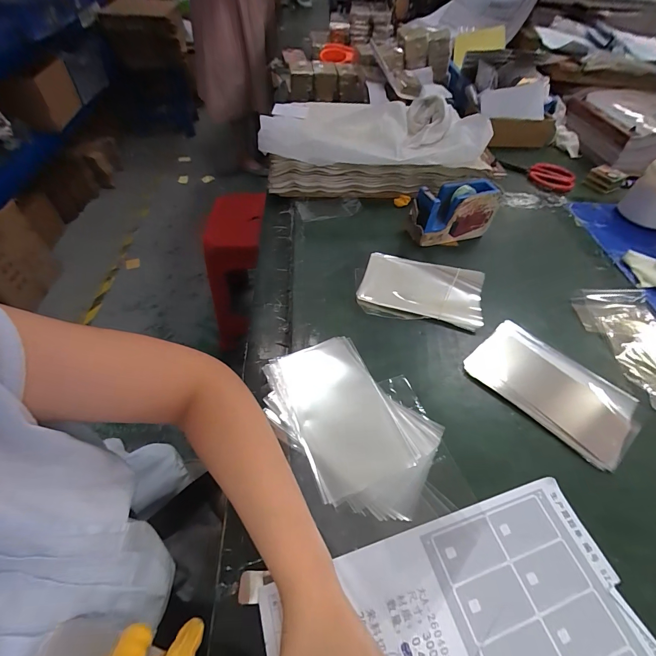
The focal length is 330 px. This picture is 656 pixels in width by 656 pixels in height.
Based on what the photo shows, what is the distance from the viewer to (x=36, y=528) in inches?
7.15

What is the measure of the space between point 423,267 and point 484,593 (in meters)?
0.39

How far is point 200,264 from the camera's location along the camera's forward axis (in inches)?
62.37

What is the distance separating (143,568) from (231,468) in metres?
0.09

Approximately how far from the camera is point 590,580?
0.28m

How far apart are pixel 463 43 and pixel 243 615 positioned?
1273 millimetres

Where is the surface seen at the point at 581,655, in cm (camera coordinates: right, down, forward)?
(19.5, 25.1, 25.4)

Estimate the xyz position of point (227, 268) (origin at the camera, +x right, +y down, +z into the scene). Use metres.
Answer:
(-0.311, -0.183, 1.025)

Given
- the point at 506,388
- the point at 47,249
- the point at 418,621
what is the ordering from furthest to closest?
the point at 47,249 > the point at 506,388 > the point at 418,621

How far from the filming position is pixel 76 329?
25.0 centimetres

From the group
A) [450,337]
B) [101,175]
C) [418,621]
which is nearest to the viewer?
[418,621]

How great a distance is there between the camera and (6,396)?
0.19 meters

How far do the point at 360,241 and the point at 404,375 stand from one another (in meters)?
0.27

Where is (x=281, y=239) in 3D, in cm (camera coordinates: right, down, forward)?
(-8.0, -15.2, 56.8)

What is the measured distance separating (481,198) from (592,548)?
1.483ft

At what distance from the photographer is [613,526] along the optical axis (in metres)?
0.31

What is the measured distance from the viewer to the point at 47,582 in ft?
0.63

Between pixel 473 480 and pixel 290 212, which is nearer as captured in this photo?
pixel 473 480

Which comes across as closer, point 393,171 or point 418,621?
point 418,621

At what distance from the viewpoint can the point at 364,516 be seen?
301 mm

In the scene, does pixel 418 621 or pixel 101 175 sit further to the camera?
pixel 101 175

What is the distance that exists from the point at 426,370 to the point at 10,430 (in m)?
0.37

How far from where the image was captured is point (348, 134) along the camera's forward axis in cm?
64.2
